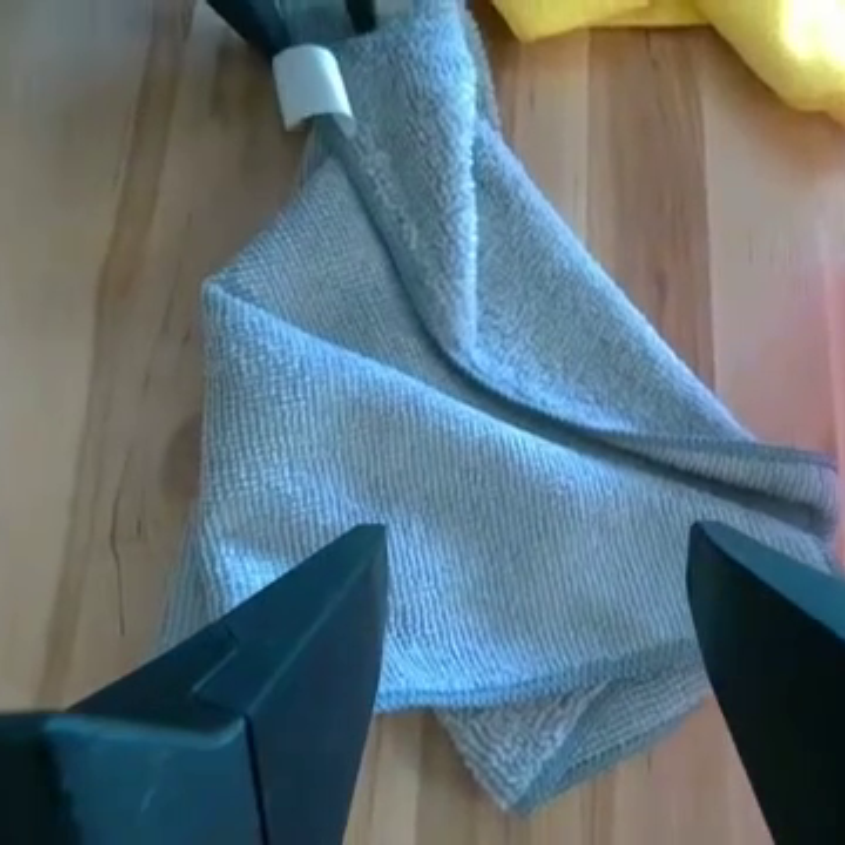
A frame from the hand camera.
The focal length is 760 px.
> Taking the yellow towel at x=818, y=45 as the fixed target, in which direction, right or left, must the small white tag travel within the frame?
right
> Robot gripper question: is the light blue towel at x=451, y=397 more than 6.5 inches from the fingertips in a straight line?
no
> Say whether the light blue towel at x=451, y=397 appears up or down from the yellow towel at x=818, y=45 in the image.
down
> For the gripper to back away from the small white tag, is the correct image-space direction up or down?
down
